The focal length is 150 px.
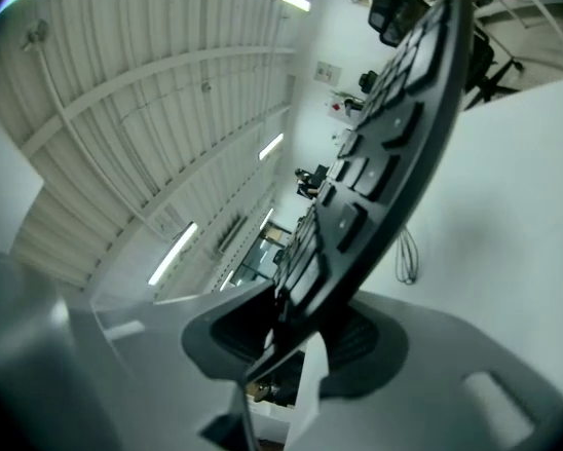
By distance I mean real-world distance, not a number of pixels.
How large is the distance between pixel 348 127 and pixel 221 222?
3.948 metres

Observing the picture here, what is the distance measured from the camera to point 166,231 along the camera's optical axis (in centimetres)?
236.6

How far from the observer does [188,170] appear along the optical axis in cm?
209.4

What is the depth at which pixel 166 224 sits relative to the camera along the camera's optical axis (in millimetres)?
2296

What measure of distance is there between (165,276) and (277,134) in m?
4.688

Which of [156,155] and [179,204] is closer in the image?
[156,155]

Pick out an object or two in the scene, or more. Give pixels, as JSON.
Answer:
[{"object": "keyboard", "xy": [396, 149]}]

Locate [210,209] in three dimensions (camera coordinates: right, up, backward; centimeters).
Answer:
(-157.6, 34.2, -328.3)

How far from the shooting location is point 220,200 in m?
3.516

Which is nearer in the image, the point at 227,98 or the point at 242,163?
the point at 227,98

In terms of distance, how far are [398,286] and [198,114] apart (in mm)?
2623

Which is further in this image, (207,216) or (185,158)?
(207,216)

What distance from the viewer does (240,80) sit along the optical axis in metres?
1.936

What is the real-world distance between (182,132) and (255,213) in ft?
12.096

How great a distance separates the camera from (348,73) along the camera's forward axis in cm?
216.6

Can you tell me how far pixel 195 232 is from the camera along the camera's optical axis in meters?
3.190

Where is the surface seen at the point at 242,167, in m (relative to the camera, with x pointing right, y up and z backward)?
(-0.978, 1.417, -3.674)

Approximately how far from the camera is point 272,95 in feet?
9.588
